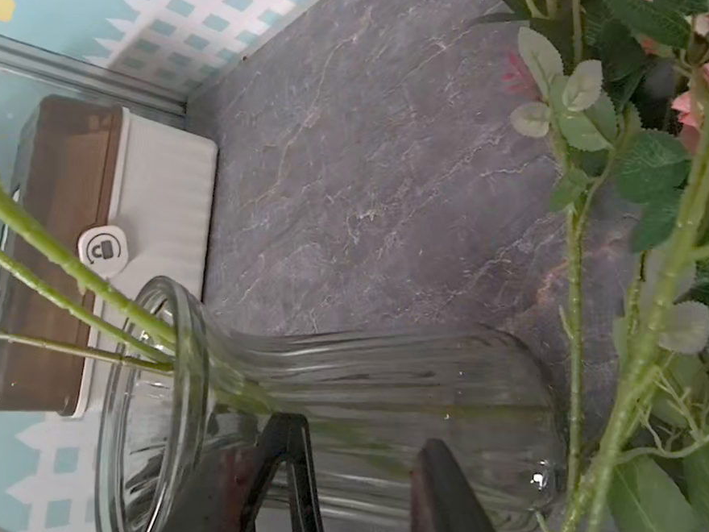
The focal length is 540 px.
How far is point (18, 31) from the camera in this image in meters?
0.702

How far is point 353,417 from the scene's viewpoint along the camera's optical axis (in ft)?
0.815

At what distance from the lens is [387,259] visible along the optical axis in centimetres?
43.4

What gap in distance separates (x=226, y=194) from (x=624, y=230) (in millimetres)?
488

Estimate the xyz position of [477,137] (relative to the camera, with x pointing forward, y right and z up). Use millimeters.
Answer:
(376, 85, 85)

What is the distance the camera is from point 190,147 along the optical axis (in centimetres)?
67.2

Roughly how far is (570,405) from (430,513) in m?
0.245

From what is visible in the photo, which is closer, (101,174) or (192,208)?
(101,174)

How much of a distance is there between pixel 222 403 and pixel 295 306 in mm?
303

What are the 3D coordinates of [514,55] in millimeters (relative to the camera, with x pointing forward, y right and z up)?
(353, 106, 132)

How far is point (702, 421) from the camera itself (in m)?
0.230

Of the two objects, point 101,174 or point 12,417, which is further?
point 12,417

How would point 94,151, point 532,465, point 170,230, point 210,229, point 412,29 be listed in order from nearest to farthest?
point 532,465 → point 412,29 → point 94,151 → point 170,230 → point 210,229

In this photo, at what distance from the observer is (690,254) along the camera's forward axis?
0.661 ft

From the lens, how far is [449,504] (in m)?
0.089

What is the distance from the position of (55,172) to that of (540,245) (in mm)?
512

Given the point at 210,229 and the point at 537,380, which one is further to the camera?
the point at 210,229

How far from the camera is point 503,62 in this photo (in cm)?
36.5

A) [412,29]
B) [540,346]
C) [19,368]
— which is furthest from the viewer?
[19,368]

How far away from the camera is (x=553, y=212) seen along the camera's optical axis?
0.329 metres

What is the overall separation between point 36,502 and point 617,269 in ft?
2.522

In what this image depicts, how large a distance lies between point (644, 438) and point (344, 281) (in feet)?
0.852

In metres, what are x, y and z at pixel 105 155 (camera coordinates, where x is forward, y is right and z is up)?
(0.601, -0.292, 0.121)
